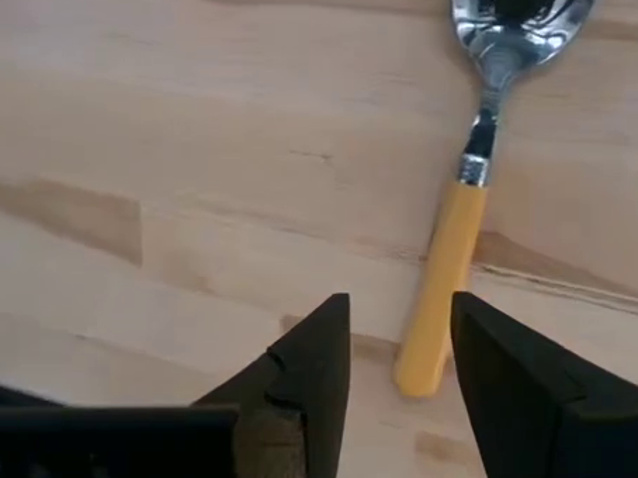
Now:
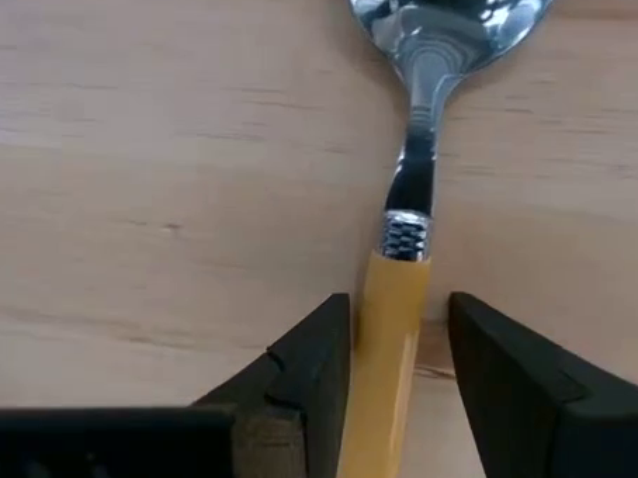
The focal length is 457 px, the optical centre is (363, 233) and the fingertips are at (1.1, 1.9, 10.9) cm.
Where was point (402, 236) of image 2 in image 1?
[471, 170]
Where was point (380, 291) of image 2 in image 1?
[452, 205]
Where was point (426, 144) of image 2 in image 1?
[489, 113]
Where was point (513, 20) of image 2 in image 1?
[554, 39]
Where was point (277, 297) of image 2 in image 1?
[388, 207]
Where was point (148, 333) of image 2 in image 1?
[296, 226]
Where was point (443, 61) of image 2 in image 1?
[508, 62]
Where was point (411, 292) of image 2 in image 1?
[474, 207]
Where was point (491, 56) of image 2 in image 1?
[539, 61]
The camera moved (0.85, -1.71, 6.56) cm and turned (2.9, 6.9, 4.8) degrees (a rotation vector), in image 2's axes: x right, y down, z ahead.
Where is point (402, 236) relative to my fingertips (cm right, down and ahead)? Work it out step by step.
Same point in image 1: (471, 170)
Lens distortion: small
With the camera's turn undone = (471, 170) rotated by (-2.9, -6.9, -4.8) degrees = (409, 188)
Disparity in y = 188 - 236 = -48 px
Pixels from centre = 188 - 233 = -45 px
Depth = (focal length * move down - pixels from centre * move ahead) / disparity = (457 * (-1.71) - (-45) * 6.56) / (-48) = (-781.47 - (-295.2)) / (-48) = -486.27 / (-48) = 10.1 cm
Right of the camera = (x - centre x) * depth / focal length = (402 - 363) * 10.1 / 457 = 0.9 cm
Down from the camera = (y - centre y) * depth / focal length = (236 - 233) * 10.1 / 457 = 0.1 cm
Offset = (right, down, depth) - fingertips = (0.9, 0.1, 10.1) - (1.1, 1.9, 10.9) = (-0.2, -1.8, -0.8) cm
Is that point where the fingertips would close? no
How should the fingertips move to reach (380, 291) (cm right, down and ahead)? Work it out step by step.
Same point in image 1: (452, 205)
Lens distortion: small
With the camera's turn undone = (452, 205) rotated by (-2.9, -6.9, -4.8) degrees = (394, 223)
Disparity in y = 223 - 291 = -68 px
Pixels from centre = 223 - 233 = -10 px
Depth = (focal length * move down - pixels from centre * move ahead) / disparity = (457 * (-1.71) - (-10) * 6.56) / (-68) = (-781.47 - (-65.6)) / (-68) = -715.87 / (-68) = 10.5 cm
Right of the camera = (x - centre x) * depth / focal length = (380 - 363) * 10.5 / 457 = 0.4 cm
Down from the camera = (y - centre y) * depth / focal length = (291 - 233) * 10.5 / 457 = 1.3 cm
Offset = (right, down, depth) - fingertips = (0.4, 1.3, 10.5) - (1.1, 1.9, 10.9) = (-0.7, -0.6, -0.4) cm
Is that point where the fingertips would close? yes
